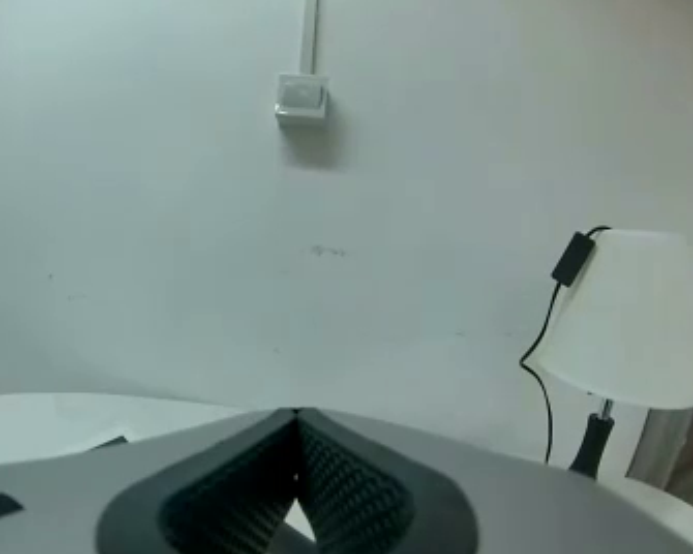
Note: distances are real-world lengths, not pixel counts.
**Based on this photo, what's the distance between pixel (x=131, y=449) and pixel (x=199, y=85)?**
Estimated: 63.6 cm.

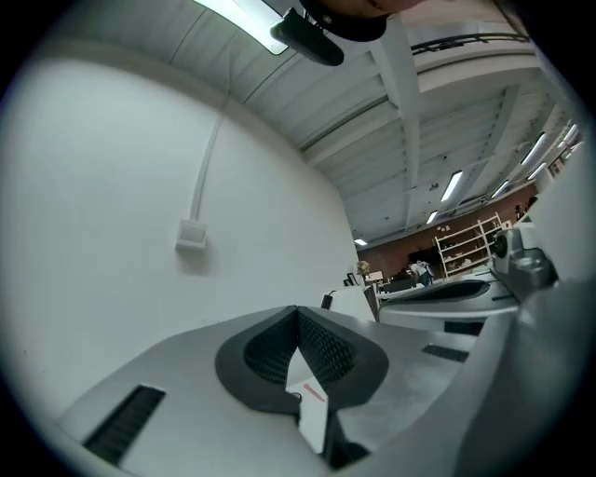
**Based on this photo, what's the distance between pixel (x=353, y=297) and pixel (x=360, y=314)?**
Estimated: 6.2 cm.

